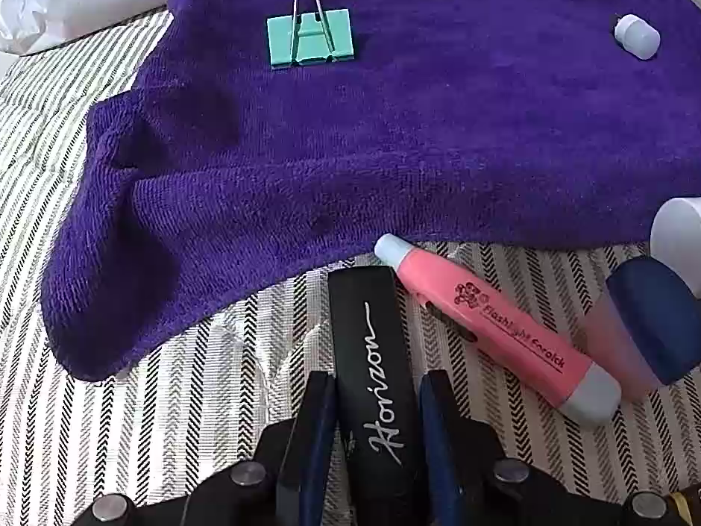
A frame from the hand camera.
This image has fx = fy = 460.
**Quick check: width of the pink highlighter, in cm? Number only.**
1.6

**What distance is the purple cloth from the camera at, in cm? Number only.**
18.8

